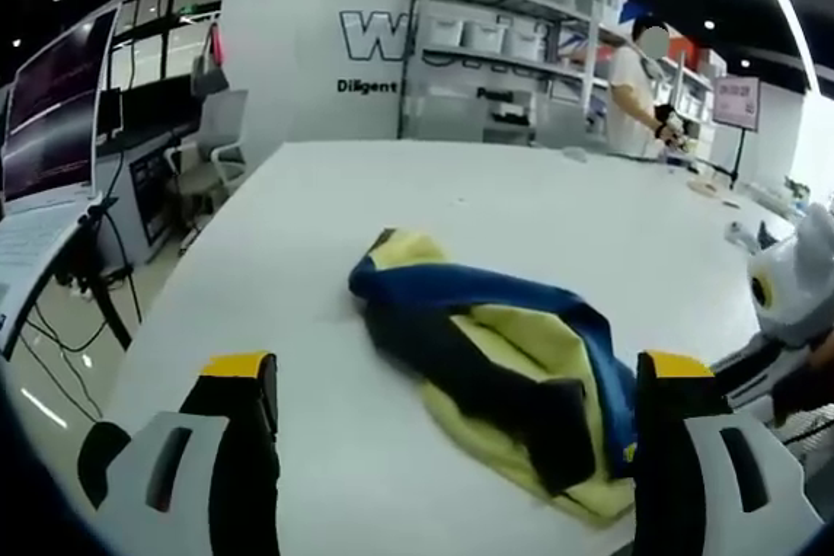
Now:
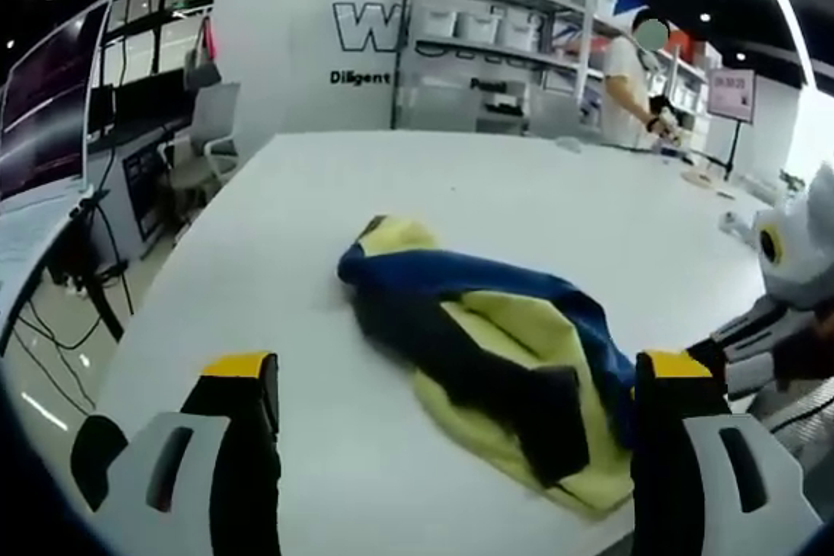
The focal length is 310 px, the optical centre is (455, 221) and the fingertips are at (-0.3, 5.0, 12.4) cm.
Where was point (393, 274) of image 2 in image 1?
[403, 287]
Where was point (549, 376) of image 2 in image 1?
[557, 388]
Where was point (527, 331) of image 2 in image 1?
[536, 344]
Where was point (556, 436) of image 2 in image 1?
[563, 447]
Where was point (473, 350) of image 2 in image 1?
[483, 363]
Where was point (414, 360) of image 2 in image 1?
[423, 372]
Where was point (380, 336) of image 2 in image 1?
[390, 348]
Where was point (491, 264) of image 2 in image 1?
[499, 277]
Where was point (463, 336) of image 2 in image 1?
[473, 350]
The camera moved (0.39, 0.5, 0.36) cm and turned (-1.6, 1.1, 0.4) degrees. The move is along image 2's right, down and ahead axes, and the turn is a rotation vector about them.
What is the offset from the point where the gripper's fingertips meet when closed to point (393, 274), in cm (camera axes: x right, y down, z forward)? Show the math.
Match in image 1: (403, 287)
Lens distortion: small
Corrected for the turn = (403, 287) rotated by (1.6, -1.1, -0.4) degrees = (398, 279)
Parallax in x = 398 - 393 = 5 px, too small to triangulate
Depth ≈ 28.1 cm
Right of the camera ≈ -5.8 cm
Down from the camera ≈ 5.0 cm
Offset = (right, down, depth) - fingertips = (-5.8, 5.0, 28.1) - (-0.3, 5.0, 12.4) = (-5.5, 0.0, 15.7) cm
Between the fingers? no
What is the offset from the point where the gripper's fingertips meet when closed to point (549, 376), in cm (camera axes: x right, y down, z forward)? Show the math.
Match in image 1: (557, 388)
Lens distortion: too large to triangulate
Depth ≈ 18.3 cm
Right of the camera ≈ 6.3 cm
Down from the camera ≈ 10.5 cm
Offset = (right, down, depth) - fingertips = (6.3, 10.5, 18.3) - (-0.3, 5.0, 12.4) = (6.6, 5.5, 5.9) cm
Between the fingers? no
